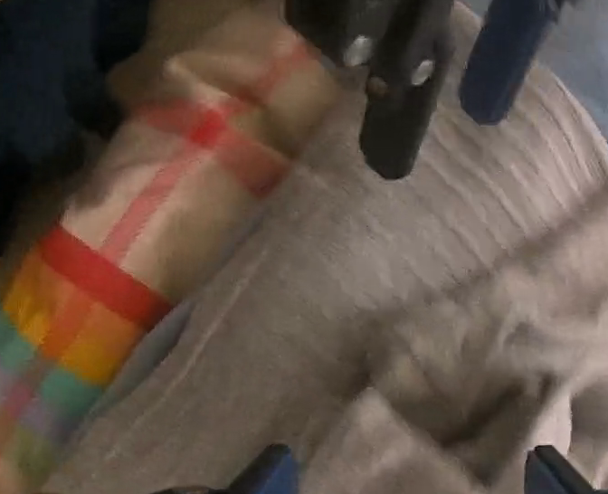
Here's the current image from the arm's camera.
What's the camera depth reading for the spot at pixel x=137, y=217?
Options: 161 millimetres | 260 millimetres
260 millimetres

Measure the spot at pixel x=137, y=217 to the spot at pixel x=470, y=166, straight line.
Options: 80 millimetres | 127 millimetres | 31 millimetres | 50 millimetres
127 millimetres

Find the distance between the spot at pixel x=578, y=76 and the camera.
Options: 237 millimetres | 77 millimetres | 44 millimetres | 136 millimetres
237 millimetres

Could you work out the distance between the spot at pixel x=546, y=12 and the spot at pixel x=397, y=7?
Options: 12 millimetres | 21 millimetres | 37 millimetres | 64 millimetres
64 millimetres

What is the depth value of the spot at pixel x=546, y=12?
Options: 174 millimetres | 277 millimetres
174 millimetres

distance the spot at pixel x=578, y=76 and the spot at pixel x=569, y=69
Roughly is fine.
5 millimetres

